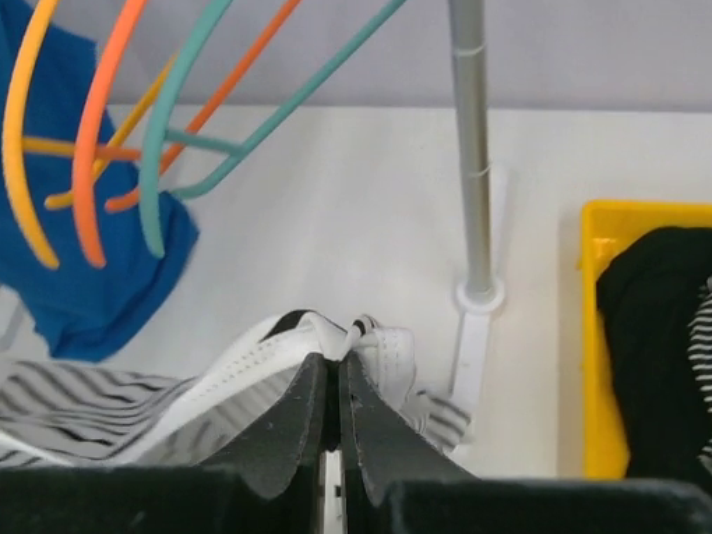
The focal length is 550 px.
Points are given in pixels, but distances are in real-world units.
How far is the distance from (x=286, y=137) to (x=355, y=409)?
76.8 centimetres

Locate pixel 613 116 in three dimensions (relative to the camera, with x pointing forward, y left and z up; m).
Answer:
(0.754, -0.351, 0.205)

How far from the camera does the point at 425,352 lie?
637 millimetres

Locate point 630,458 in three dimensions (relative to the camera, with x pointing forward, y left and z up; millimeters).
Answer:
(540, -275, -192)

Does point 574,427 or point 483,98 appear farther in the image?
point 574,427

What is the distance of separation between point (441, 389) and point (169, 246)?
0.413 m

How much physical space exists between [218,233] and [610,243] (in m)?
0.507

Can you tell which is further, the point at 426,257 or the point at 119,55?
the point at 426,257

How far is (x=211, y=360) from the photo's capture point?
673 mm

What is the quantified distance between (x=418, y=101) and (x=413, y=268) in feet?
0.906

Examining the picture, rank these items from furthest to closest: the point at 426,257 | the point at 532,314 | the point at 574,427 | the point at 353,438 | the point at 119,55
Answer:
the point at 426,257 > the point at 532,314 > the point at 574,427 > the point at 119,55 > the point at 353,438

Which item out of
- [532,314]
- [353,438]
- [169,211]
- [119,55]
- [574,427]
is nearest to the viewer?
[353,438]

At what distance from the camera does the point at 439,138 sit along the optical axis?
2.562ft

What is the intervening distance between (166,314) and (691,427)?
0.613m

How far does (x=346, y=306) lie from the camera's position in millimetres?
680

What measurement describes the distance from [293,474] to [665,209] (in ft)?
2.131

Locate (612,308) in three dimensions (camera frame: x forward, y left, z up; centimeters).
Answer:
(59.2, -27.7, -4.6)

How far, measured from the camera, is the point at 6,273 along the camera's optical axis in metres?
0.531

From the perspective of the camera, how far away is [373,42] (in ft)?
2.425

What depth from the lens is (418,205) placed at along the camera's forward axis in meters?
0.733

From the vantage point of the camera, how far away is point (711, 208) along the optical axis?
59.6 centimetres

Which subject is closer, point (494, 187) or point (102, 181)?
point (102, 181)

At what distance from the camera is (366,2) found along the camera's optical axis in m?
0.687
